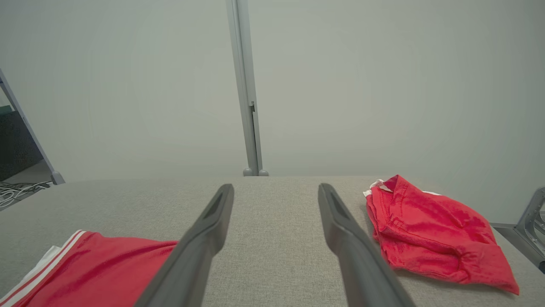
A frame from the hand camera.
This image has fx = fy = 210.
> Not the pixel distance, the real one: how far is the spot at [189, 264] from the spot at [495, 36]? Report lengths in cm. Number only.
89
> What's the depth to the spot at [236, 35]? Report lengths in cm. Number only.
66
> Quick one: depth of the spot at [439, 214]? Report lengths in cm. Number only.
31
> Is the spot at [419, 142] nearer than 100 centimetres to the camera or not?
yes
> What's the camera's distance to the spot at [189, 264]? Report lengths in cm. Number only.
7
> How far back from the lens is the spot at [495, 36]? Report lengths in cm. Number only.
53
